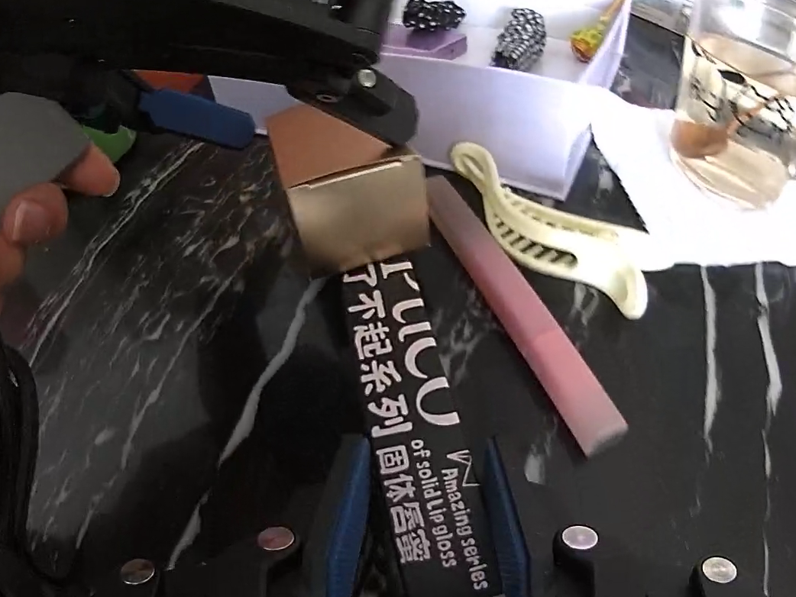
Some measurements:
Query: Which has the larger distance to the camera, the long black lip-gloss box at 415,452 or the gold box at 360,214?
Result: gold box
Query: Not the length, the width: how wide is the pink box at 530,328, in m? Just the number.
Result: 0.016
